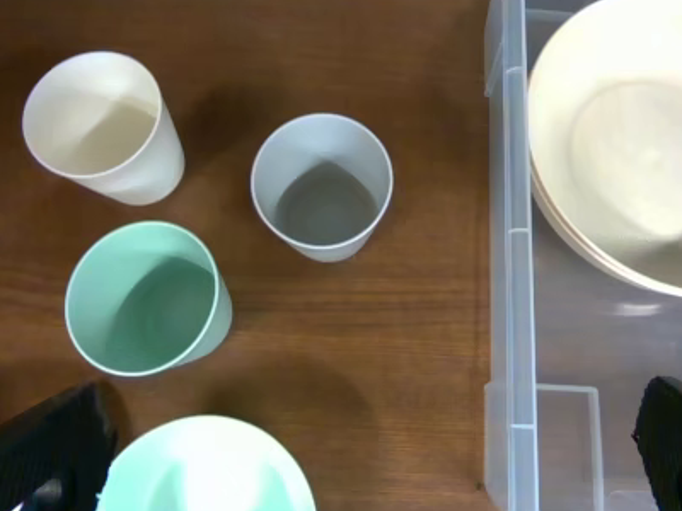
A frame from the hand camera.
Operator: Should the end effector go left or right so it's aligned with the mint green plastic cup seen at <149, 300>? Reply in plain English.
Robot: Easy: left.
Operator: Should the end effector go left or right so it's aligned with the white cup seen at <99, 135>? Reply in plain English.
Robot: Easy: left.
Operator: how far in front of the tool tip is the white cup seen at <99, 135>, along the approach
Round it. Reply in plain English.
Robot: Something like 27 centimeters.
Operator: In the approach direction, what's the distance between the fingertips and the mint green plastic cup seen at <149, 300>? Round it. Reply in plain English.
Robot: Close to 22 centimeters.
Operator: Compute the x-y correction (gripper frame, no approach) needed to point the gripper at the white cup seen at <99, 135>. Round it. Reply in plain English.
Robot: You'd move 18 centimeters left and 4 centimeters down.
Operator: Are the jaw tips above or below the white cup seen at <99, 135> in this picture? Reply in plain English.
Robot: In the picture, the jaw tips are below the white cup seen at <99, 135>.
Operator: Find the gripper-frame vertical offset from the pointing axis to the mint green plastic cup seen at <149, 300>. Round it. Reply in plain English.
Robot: It's 13 centimeters down in the gripper's frame.
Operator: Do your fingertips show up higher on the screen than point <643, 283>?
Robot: No.
